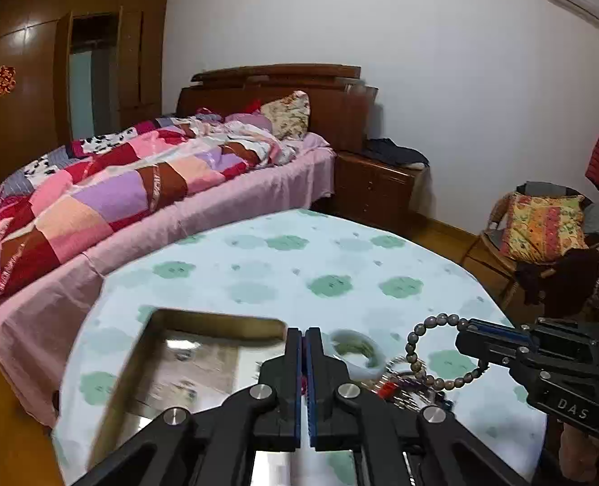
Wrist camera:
Of the surface at (257, 259) and the surface at (114, 254), the more remote from the camera is the surface at (114, 254).
In the depth comparison of the surface at (78, 302) and the surface at (347, 443), the closer one is the surface at (347, 443).
Seen from the camera, the surface at (470, 195) lies at a depth of 165 cm.
The camera sees the surface at (180, 41) at a depth of 240 cm.
Seen from the camera, the surface at (468, 136) lies at a depth of 150 cm.
The distance of the surface at (347, 443) from the surface at (78, 302) is about 85 cm.
